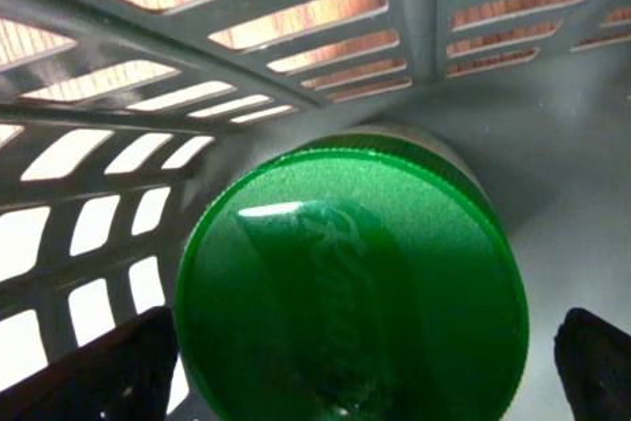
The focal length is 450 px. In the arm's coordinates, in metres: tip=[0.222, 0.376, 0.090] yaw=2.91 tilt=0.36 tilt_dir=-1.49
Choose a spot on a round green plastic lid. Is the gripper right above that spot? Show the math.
Round green plastic lid: at (354, 316)
Spot straight below the gripper: (357, 332)
Error right in the image ≈ 0.001 m
Error up in the image ≈ 0.009 m
Image right, in the arm's axes = (cos(yaw), sin(yaw)) = (cos(2.91), sin(2.91)) = (-0.973, 0.230)
Image up, in the arm's axes = (-sin(yaw), cos(yaw)) = (-0.230, -0.973)
Move = error right × image right + error up × image up = 0.001 × (-0.973, 0.230) + 0.009 × (-0.230, -0.973) = (-0.003, -0.009) m
Goal = tip + move = (0.222, 0.376) + (-0.003, -0.009) = (0.219, 0.367) m
Distance to move = √((-0.003)² + (-0.009)²) = 0.009 m
Lined up (within 0.02 m)? 0.009 < 0.02, so yes
